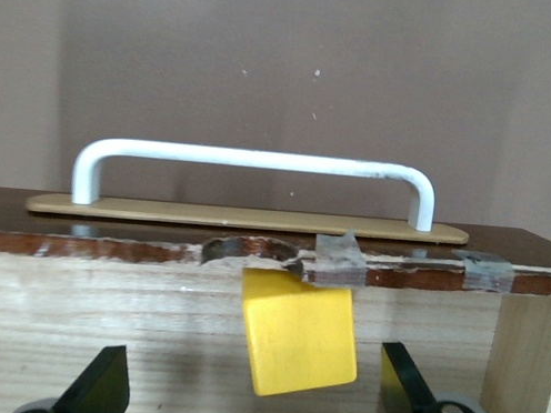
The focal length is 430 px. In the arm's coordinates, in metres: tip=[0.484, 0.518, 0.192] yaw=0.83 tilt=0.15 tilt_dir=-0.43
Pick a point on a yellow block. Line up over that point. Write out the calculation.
Yellow block: at (299, 323)
Where the gripper would land: (255, 317)
Gap right in the image ≈ 0.020 m
Gap up in the image ≈ -0.004 m
Image right, in the arm's axes = (cos(yaw), sin(yaw)) = (cos(0.83), sin(0.83)) = (0.675, 0.738)
Image up, in the arm's axes = (-sin(yaw), cos(yaw)) = (-0.738, 0.675)
Move = gap right × image right + gap up × image up = 0.020 × (0.675, 0.738) + (-0.004) × (-0.738, 0.675) = (0.016, 0.012) m
New position = tip + move = (0.484, 0.518) + (0.016, 0.012) = (0.500, 0.530) m
Length of the move = √(0.016² + 0.012²) = 0.02000 m
Lined up before moving (within 0.02 m)? 0.02000 ≥ 0.02, so no
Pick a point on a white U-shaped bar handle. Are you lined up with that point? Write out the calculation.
White U-shaped bar handle: at (89, 160)
Where the gripper would land: (255, 317)
Gap right in the image ≈ -0.071 m
Gap up in the image ≈ 0.067 m
Image right, in the arm's axes = (cos(yaw), sin(yaw)) = (cos(0.83), sin(0.83)) = (0.675, 0.738)
Image up, in the arm's axes = (-sin(yaw), cos(yaw)) = (-0.738, 0.675)
Move = gap right × image right + gap up × image up = -0.071 × (0.675, 0.738) + 0.067 × (-0.738, 0.675) = (-0.097, -0.007) m
New position = tip + move = (0.484, 0.518) + (-0.097, -0.007) = (0.387, 0.511) m
Length of the move = √((-0.097)² + (-0.007)²) = 0.097 m
Lined up (within 0.02 m)? 0.097 ≥ 0.02, so no
